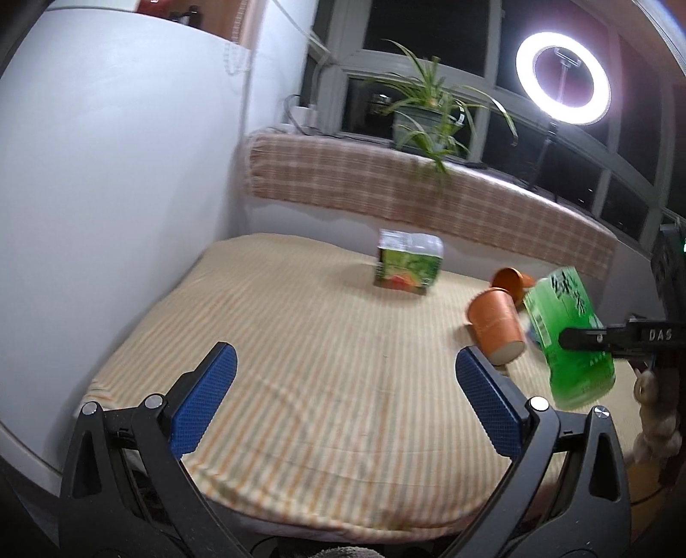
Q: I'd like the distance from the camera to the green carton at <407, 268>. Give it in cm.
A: 38.7 cm.
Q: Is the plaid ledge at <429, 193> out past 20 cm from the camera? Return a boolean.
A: True
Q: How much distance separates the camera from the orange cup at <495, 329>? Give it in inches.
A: 11.0 in.
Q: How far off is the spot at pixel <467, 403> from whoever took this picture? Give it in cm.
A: 23.6 cm.
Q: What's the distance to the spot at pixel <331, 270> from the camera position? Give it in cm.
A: 43.2 cm.
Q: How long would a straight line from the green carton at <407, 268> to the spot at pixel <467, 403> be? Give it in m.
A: 0.213 m.
